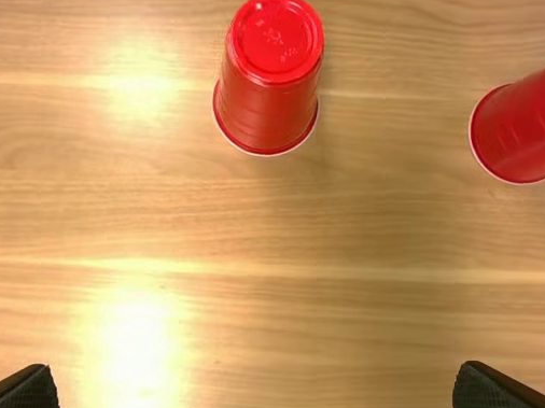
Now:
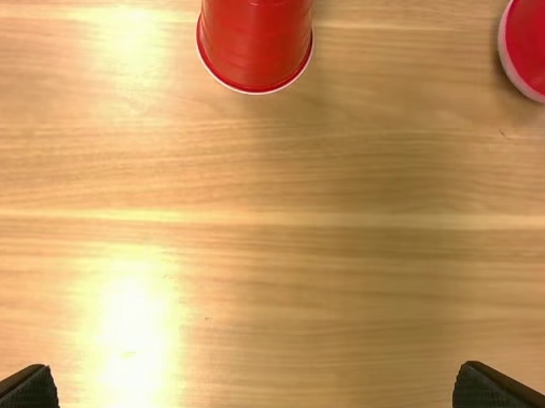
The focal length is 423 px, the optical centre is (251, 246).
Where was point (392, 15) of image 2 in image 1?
[391, 85]
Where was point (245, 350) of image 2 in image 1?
[251, 392]
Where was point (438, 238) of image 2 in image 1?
[433, 291]
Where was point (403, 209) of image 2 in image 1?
[400, 263]
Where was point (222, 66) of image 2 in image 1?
[235, 132]
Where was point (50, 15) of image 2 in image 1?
[81, 83]
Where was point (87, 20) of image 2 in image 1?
[114, 88]
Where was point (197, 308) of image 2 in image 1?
[208, 352]
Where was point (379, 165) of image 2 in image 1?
[378, 222]
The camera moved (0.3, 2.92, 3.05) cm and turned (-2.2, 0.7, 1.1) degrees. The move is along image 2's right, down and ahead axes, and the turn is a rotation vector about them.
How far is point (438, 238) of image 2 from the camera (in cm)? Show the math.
Match in image 1: (433, 291)
Lens distortion: small
Corrected for the turn = (433, 291) rotated by (2.2, -0.7, -1.1) degrees = (427, 271)
Parallax in y = 271 − 238 = 33 px
Pixels from centre = 271 − 246 = 25 px
Depth = (focal length × move down − pixels from centre × move ahead) / parallax = (423 × 2.92 − 25 × 3.05) / 33 = (1235.16 − 76.25) / 33 = 1158.91 / 33 = 35.1 cm
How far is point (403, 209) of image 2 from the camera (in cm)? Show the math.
Match in image 1: (400, 263)
Lens distortion: small
Corrected for the turn = (400, 263) rotated by (2.2, -0.7, -1.1) degrees = (394, 244)
Parallax in y = 244 − 209 = 35 px
Pixels from centre = 244 − 246 = -2 px
Depth = (focal length × move down − pixels from centre × move ahead) / parallax = (423 × 2.92 − (-2) × 3.05) / 35 = (1235.16 − (-6.1)) / 35 = 1241.26 / 35 = 35.5 cm
